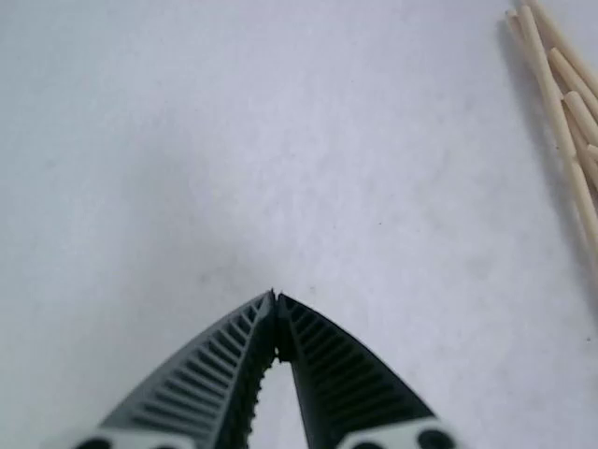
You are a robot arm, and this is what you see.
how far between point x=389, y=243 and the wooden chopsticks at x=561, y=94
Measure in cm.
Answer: 9.8 centimetres
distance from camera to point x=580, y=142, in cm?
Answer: 17.4 centimetres
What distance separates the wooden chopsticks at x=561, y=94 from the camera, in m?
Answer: 0.182 metres
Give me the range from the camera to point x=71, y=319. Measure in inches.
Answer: 8.0 inches
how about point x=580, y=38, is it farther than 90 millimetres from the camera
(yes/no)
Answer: yes
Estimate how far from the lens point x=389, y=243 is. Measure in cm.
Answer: 18.0 centimetres
